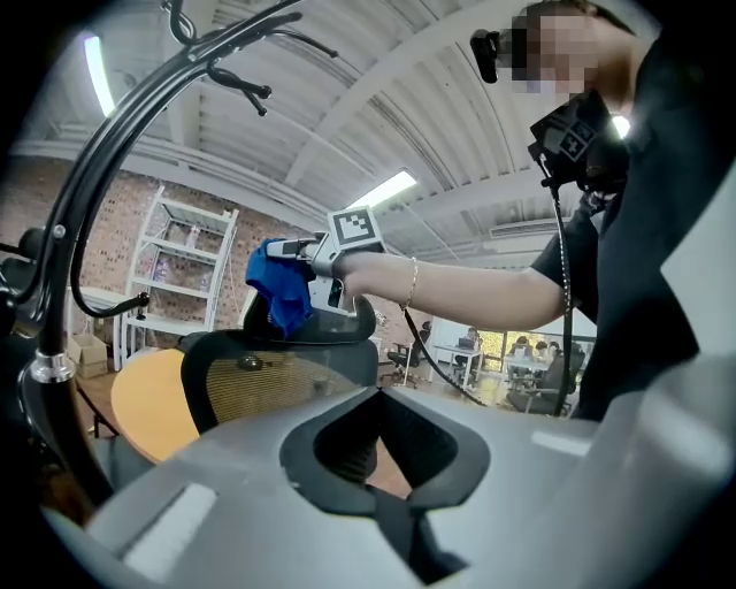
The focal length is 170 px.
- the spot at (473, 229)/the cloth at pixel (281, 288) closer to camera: The cloth at pixel (281, 288).
